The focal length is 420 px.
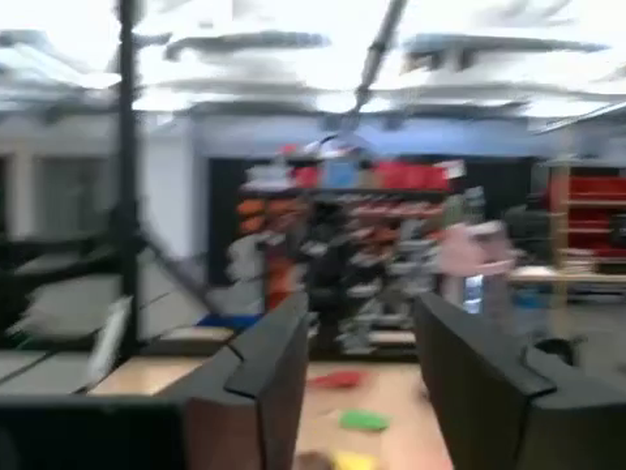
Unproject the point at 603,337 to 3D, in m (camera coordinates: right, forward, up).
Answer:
(2.448, 3.471, -0.863)

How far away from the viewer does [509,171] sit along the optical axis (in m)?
4.561

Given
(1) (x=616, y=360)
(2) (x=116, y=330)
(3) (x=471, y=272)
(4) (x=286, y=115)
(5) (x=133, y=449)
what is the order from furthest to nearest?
(4) (x=286, y=115) → (1) (x=616, y=360) → (2) (x=116, y=330) → (3) (x=471, y=272) → (5) (x=133, y=449)

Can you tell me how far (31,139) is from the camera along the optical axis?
428.8 cm

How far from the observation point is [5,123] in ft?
14.008

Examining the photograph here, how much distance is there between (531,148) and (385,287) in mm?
3176

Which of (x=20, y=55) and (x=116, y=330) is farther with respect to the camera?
(x=20, y=55)

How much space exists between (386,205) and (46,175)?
3.717 metres

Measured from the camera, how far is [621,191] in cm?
387.3

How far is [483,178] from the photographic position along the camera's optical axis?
14.966ft

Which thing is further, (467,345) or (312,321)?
(312,321)

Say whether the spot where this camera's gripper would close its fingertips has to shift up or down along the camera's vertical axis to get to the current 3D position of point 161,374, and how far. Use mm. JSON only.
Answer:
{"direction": "down", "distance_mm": 204}

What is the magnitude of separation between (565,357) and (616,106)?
476.9 centimetres

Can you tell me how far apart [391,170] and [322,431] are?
1956 millimetres

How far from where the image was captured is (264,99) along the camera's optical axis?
4440 millimetres

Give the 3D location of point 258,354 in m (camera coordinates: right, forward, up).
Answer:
(-0.009, 0.070, -0.020)

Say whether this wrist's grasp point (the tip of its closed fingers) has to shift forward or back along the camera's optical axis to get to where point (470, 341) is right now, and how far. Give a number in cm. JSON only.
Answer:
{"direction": "back", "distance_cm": 3.4}

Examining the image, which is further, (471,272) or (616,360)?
(616,360)

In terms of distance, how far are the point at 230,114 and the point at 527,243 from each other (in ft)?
10.220

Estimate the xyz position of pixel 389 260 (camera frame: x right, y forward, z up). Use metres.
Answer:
(0.438, 2.401, -0.145)

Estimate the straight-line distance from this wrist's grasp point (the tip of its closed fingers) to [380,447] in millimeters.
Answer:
440

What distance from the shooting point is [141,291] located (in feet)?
2.469

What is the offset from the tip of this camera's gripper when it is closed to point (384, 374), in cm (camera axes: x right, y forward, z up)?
(10.5, 58.2, -21.0)

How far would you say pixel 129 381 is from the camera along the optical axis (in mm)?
647

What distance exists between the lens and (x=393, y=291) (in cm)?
242.2

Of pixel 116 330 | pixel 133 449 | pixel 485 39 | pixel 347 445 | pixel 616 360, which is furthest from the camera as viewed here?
pixel 485 39

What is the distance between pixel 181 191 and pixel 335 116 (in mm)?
1812
